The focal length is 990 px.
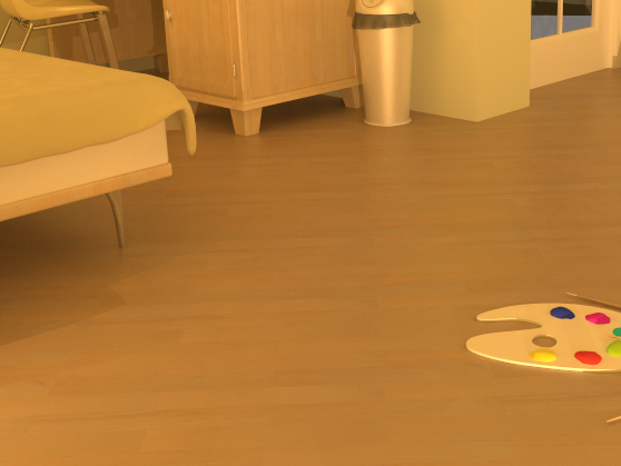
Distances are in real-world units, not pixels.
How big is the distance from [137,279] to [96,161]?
0.97 ft

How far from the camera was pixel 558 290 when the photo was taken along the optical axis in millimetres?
2136

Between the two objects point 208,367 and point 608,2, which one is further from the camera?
point 608,2

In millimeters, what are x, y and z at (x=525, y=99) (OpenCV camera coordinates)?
(851, -527, 3832)

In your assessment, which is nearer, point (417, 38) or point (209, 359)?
point (209, 359)

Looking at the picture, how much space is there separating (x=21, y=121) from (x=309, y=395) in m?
0.91

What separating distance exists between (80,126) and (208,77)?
4.72 feet

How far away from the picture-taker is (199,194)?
116 inches

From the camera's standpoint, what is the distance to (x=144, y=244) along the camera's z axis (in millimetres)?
2554

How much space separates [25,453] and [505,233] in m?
1.32

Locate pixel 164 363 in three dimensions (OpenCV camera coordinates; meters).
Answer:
(-0.28, 0.25, 1.92)

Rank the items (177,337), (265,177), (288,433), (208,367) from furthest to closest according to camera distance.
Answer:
(265,177) > (177,337) > (208,367) > (288,433)

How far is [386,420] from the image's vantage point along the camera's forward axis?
1.67 meters

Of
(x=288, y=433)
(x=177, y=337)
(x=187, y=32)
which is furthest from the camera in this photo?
(x=187, y=32)

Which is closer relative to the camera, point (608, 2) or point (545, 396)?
point (545, 396)

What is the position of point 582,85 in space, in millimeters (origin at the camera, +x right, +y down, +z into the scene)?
(1189, -645, 4210)

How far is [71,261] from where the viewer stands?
8.06 feet

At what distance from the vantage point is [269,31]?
11.7ft

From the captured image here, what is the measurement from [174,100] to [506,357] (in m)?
1.02

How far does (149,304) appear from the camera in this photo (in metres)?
2.19

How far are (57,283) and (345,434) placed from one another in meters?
0.96

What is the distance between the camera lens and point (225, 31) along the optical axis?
350 centimetres

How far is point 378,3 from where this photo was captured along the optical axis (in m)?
3.48
